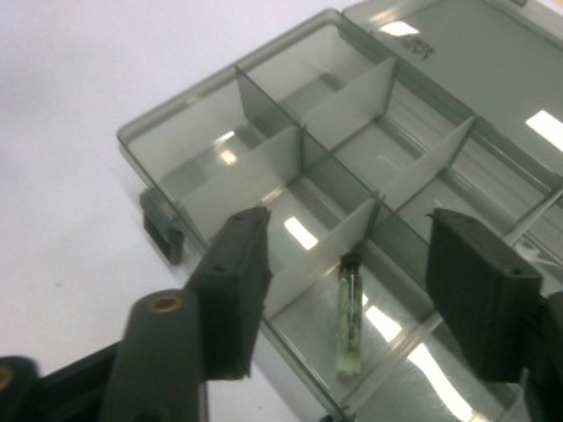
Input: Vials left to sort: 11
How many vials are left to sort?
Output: There are 11 vials left to sort.
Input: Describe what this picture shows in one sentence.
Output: A dark two-fingered gripper is held over an open, clear plastic compartment box, with a small clear vial with a dark top in one of its compartments.
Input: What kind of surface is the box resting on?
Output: It is resting on a plain white surface.
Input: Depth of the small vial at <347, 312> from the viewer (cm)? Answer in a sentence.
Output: The depth at the small vial at <347, 312> is 16.8 centimeters.
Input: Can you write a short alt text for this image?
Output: Robot gripper above a clear divided organizer box holding a small vial.
